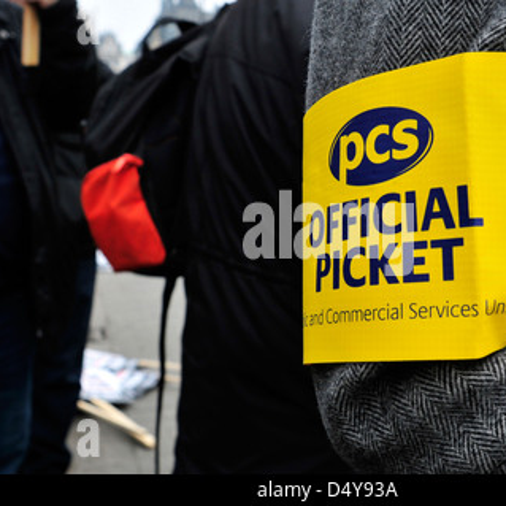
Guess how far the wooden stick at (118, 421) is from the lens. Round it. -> 371cm
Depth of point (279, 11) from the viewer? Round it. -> 186cm
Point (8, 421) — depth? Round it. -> 287cm
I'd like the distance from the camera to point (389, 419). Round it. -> 149cm
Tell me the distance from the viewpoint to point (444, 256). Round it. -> 145cm
